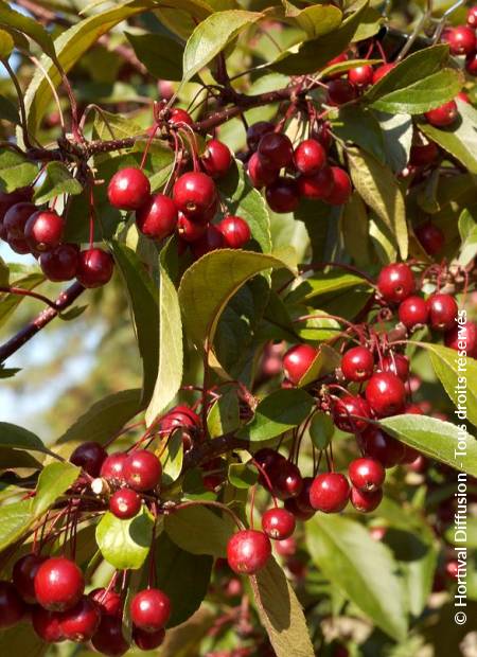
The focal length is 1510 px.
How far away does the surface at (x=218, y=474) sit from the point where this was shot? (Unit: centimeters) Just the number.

49.7

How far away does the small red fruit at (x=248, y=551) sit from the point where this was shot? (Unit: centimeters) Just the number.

44.8

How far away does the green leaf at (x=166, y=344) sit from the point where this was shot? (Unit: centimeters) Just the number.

45.5

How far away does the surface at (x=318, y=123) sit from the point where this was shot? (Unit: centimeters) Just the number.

54.9

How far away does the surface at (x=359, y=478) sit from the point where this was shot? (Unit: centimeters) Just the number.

47.8

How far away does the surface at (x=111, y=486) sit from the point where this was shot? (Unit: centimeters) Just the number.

44.8

